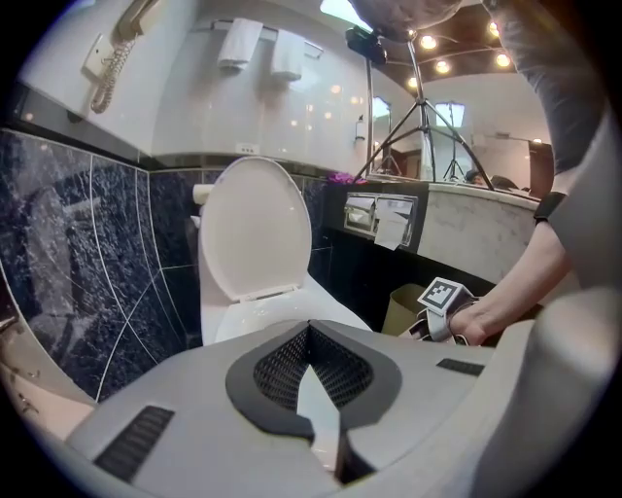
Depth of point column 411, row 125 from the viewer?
0.76 meters.
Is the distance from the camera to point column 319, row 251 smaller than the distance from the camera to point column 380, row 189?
No.
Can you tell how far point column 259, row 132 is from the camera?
0.53 meters.
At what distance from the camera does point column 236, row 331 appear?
0.31 meters.
